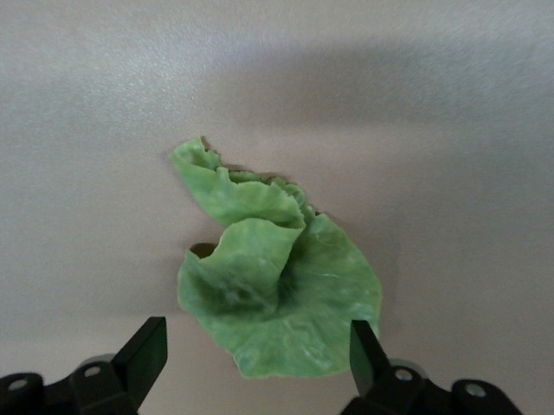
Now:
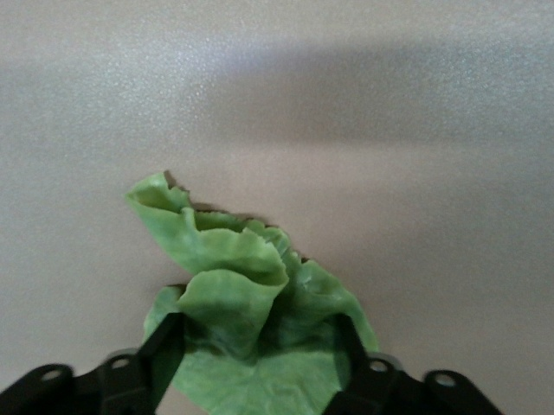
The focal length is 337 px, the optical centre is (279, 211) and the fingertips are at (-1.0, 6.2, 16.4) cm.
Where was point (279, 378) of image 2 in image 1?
[295, 315]
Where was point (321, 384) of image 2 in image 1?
[331, 321]
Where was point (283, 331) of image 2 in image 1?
[298, 274]
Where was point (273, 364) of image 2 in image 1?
[291, 302]
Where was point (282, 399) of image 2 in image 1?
[298, 333]
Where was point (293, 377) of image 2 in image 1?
[307, 315]
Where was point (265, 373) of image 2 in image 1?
[284, 311]
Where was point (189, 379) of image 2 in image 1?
[220, 320]
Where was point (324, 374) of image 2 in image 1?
[334, 312]
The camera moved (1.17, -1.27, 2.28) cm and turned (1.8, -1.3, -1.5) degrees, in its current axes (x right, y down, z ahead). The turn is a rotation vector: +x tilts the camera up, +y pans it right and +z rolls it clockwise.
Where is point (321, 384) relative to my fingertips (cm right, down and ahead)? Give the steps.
Same point in image 1: (331, 321)
Lens distortion: small
Corrected for the turn = (331, 321) rotated by (-1.8, 1.3, 1.5) degrees = (336, 335)
Shift in y = 335 - 384 = -49 px
Pixels from centre = 335 - 211 = 124 px
Depth = (focal length * move down - pixels from centre * move ahead) / shift = (337 * (-1.27) - 124 * 2.28) / (-49) = (-427.99 - 282.72) / (-49) = -710.71 / (-49) = 14.5 cm
Right of the camera = (x - centre x) * depth / focal length = (321 - 279) * 14.5 / 337 = 1.8 cm
Down from the camera = (y - centre y) * depth / focal length = (384 - 211) * 14.5 / 337 = 7.4 cm
Offset = (right, down, depth) - fingertips = (1.8, 7.4, 14.5) - (-1.0, 6.2, 16.4) = (2.8, 1.2, -1.9) cm
Between the fingers? maybe
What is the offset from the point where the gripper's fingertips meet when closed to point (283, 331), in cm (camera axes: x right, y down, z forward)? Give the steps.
Same point in image 1: (298, 274)
Lens distortion: small
Corrected for the turn = (298, 274) rotated by (-1.8, 1.3, 1.5) degrees = (304, 286)
Shift in y = 286 - 331 = -45 px
Pixels from centre = 286 - 211 = 75 px
Depth = (focal length * move down - pixels from centre * move ahead) / shift = (337 * (-1.27) - 75 * 2.28) / (-45) = (-427.99 - 171) / (-45) = -598.99 / (-45) = 13.3 cm
Right of the camera = (x - centre x) * depth / focal length = (283 - 279) * 13.3 / 337 = 0.2 cm
Down from the camera = (y - centre y) * depth / focal length = (331 - 211) * 13.3 / 337 = 4.7 cm
Offset = (right, down, depth) - fingertips = (0.2, 4.7, 13.3) - (-1.0, 6.2, 16.4) = (1.2, -1.5, -3.1) cm
Between the fingers? maybe
